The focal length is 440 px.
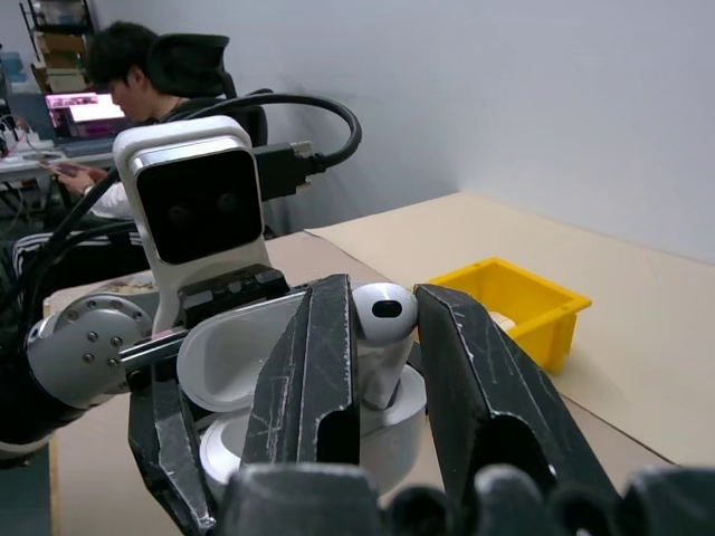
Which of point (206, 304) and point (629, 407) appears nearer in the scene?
point (206, 304)

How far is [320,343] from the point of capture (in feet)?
0.224

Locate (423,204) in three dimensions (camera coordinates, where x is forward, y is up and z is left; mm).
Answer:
(846, 122, -135)

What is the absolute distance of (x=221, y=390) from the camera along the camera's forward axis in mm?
121

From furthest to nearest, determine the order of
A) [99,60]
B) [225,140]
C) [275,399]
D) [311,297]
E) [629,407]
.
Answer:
[99,60] → [629,407] → [225,140] → [311,297] → [275,399]

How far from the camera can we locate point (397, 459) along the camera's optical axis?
0.373 feet

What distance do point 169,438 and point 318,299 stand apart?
0.059 m

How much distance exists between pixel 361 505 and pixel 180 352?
0.306ft

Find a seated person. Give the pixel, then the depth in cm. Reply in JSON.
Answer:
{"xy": [123, 67], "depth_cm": 113.9}

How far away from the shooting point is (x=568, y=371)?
402 mm

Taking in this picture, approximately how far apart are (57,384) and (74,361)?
16mm

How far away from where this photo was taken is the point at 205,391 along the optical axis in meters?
0.117

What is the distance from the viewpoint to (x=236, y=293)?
0.158 metres

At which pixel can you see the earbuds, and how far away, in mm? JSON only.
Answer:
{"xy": [384, 316], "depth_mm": 96}

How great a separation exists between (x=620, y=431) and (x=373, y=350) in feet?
1.126

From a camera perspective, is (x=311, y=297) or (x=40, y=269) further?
(x=40, y=269)

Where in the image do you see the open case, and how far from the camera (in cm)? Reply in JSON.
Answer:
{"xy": [241, 353], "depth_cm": 13.3}

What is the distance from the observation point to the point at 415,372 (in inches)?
4.73

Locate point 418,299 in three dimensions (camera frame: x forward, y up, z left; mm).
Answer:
(97, -7, -14)

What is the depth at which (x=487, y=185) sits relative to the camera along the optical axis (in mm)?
846
